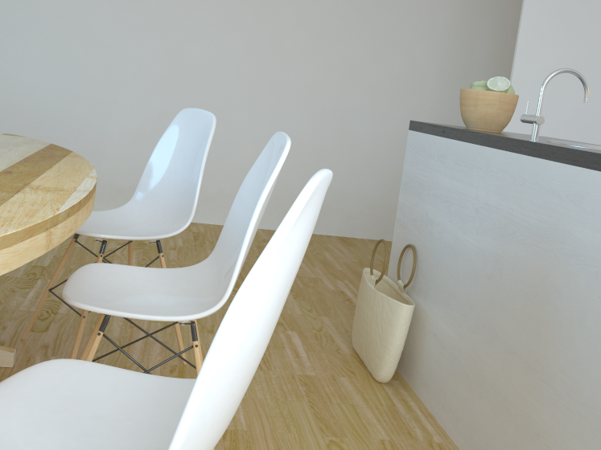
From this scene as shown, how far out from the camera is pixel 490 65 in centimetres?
523

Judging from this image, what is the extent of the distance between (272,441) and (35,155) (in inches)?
42.6

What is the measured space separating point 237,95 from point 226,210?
83 cm

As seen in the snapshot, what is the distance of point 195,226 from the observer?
16.3 feet

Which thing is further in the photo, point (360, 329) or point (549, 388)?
point (360, 329)

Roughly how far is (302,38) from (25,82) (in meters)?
1.93

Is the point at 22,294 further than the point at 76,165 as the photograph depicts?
Yes

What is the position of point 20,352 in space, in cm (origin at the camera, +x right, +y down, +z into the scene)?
(-97, 44, 246)

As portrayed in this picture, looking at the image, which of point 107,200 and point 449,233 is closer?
point 449,233

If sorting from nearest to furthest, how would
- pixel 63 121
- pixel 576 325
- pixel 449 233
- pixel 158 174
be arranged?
pixel 576 325, pixel 449 233, pixel 158 174, pixel 63 121

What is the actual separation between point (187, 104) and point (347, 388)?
9.48 feet

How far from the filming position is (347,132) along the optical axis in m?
5.14

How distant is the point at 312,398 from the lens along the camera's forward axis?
244cm

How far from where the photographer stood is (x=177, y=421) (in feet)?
3.81

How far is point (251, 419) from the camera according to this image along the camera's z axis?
2220mm

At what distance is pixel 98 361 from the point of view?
248cm

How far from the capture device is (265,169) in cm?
183

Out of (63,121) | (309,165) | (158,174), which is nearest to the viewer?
(158,174)

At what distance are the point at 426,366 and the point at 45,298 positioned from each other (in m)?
1.37

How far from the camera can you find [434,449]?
2.21 m

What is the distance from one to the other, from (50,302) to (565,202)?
2.13m

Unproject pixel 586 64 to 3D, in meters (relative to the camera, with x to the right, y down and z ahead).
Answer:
(1.56, -0.88, 3.92)

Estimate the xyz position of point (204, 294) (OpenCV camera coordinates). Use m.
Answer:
(-0.25, 0.18, 1.84)
